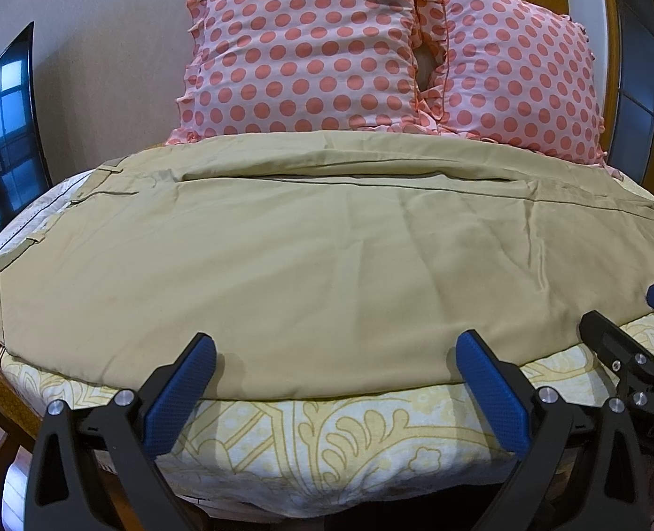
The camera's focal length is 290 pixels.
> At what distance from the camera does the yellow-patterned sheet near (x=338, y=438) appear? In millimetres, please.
The yellow-patterned sheet near (x=338, y=438) sits about 88 mm away.
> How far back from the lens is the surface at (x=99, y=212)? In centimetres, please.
Close to 23.8 cm.
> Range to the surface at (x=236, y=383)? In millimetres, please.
It's about 105 mm away.
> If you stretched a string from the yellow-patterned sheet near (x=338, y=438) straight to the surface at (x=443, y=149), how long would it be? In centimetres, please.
Just about 34.1 cm.
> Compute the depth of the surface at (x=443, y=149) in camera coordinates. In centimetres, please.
Depth: 32.0 cm.
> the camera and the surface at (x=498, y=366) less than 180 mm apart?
yes
